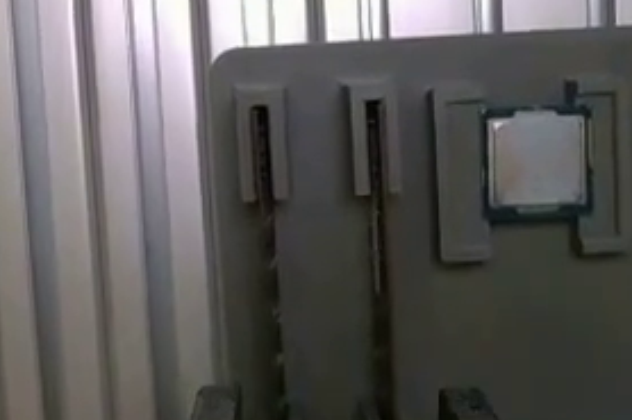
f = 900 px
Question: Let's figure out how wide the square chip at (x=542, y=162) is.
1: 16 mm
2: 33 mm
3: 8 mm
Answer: 2

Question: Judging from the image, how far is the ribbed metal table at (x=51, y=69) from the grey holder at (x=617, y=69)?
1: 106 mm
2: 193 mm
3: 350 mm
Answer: 2

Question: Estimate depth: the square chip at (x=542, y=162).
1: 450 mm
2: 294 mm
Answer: 2

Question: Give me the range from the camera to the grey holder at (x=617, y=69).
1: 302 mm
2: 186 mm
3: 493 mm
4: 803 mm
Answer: 1

